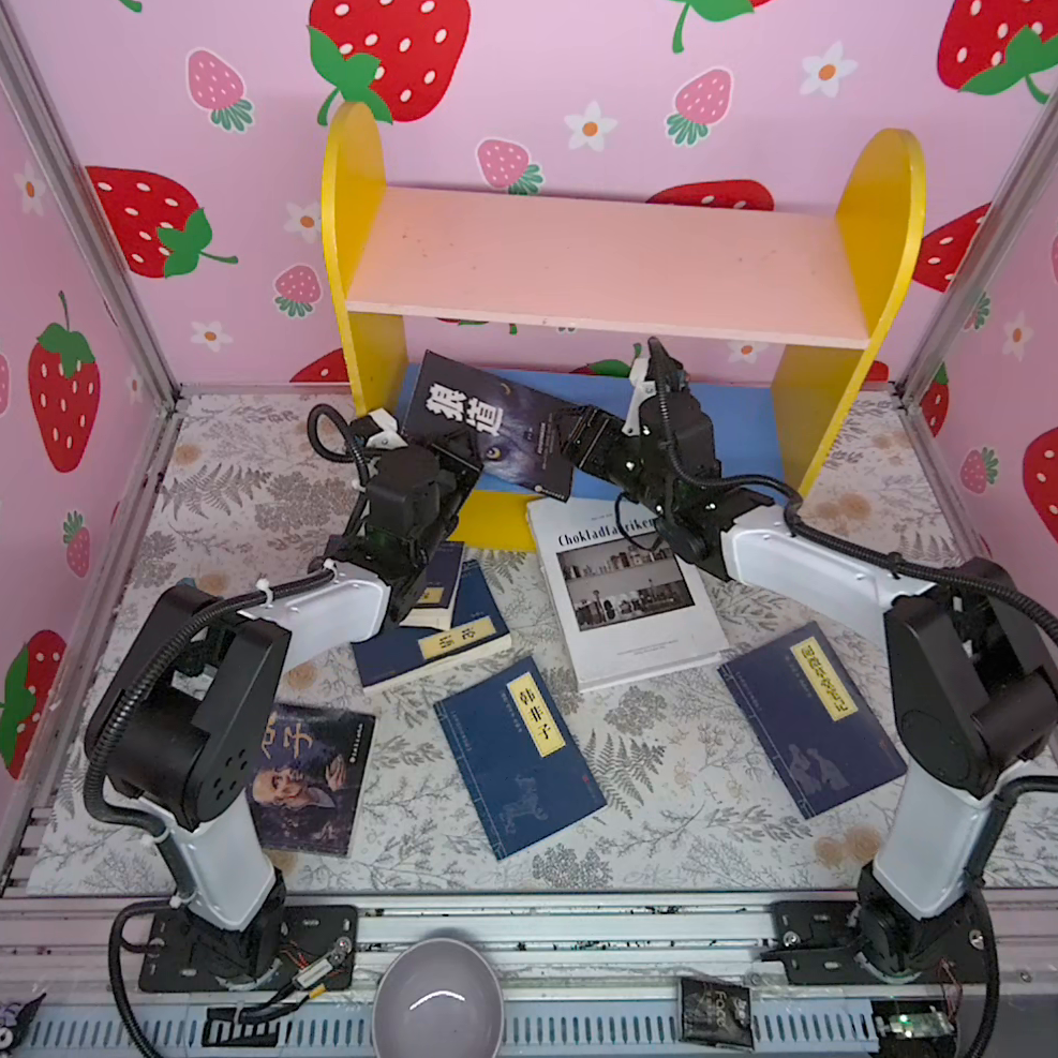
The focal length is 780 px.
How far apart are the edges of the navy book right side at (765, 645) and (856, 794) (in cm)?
18.1
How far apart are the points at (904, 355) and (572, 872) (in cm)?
94.5
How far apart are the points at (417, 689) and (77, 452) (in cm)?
56.2
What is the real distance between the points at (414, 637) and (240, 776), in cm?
44.7
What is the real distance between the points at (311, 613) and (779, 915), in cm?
56.3
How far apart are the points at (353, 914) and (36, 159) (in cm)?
92.3
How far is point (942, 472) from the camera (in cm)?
120.1
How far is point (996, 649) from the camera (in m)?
0.54
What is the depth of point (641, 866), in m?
0.81
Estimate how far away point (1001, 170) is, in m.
1.00
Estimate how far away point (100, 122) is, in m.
0.95
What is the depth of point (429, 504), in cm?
73.2
